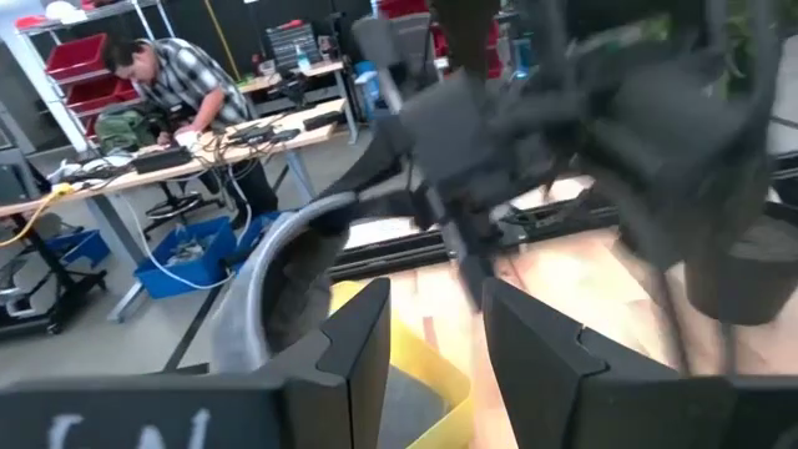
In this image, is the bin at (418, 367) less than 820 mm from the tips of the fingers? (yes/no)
yes
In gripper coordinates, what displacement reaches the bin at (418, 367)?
right: 7 mm, down: 249 mm, forward: 279 mm
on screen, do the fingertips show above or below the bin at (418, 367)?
above
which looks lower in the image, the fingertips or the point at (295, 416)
the point at (295, 416)
